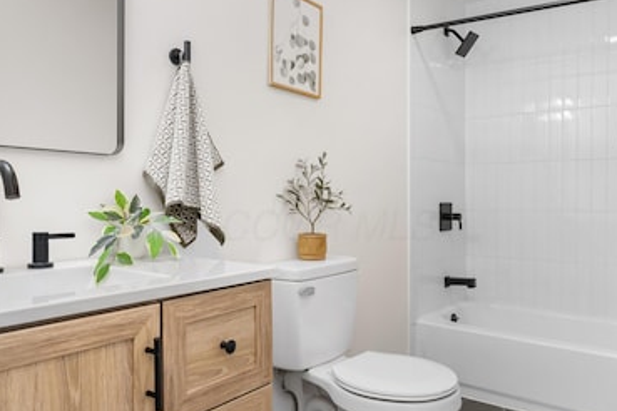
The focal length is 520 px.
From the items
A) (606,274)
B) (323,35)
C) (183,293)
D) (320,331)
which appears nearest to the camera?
(183,293)

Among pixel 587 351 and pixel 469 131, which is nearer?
pixel 587 351

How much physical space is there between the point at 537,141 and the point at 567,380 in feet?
4.94

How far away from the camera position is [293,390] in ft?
6.83

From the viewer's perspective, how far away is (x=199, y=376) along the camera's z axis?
3.63 feet

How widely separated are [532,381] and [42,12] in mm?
2573

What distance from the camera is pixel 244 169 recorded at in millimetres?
1913

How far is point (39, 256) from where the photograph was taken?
1.24 metres

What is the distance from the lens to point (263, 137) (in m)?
1.99

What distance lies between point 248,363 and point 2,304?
565mm

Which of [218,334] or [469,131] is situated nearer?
[218,334]

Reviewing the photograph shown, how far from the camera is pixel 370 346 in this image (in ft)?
8.30

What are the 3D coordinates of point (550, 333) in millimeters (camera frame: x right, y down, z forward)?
(1494, 788, 3110)

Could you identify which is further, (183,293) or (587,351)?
(587,351)

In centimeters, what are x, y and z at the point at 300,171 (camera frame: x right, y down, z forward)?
(-3, -14, 216)

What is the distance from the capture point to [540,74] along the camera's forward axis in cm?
325

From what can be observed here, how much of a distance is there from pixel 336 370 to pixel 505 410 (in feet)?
4.45

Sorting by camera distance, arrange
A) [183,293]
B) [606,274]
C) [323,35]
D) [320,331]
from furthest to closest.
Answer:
[606,274], [323,35], [320,331], [183,293]

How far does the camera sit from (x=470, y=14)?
3.55 meters

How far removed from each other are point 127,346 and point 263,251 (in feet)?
3.39

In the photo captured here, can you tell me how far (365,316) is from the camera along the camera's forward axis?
8.19ft

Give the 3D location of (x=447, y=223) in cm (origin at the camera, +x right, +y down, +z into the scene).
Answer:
(86, 11, 319)

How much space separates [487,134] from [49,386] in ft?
10.3
